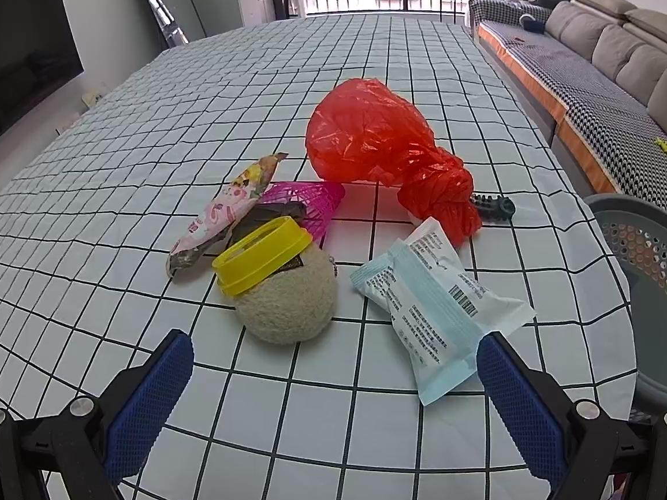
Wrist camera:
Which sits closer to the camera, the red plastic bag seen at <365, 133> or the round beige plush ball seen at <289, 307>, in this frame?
the round beige plush ball
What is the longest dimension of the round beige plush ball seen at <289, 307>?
approx. 6.3cm
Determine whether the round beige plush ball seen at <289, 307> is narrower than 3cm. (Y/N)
N
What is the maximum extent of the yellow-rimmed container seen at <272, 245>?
approx. 6.2cm
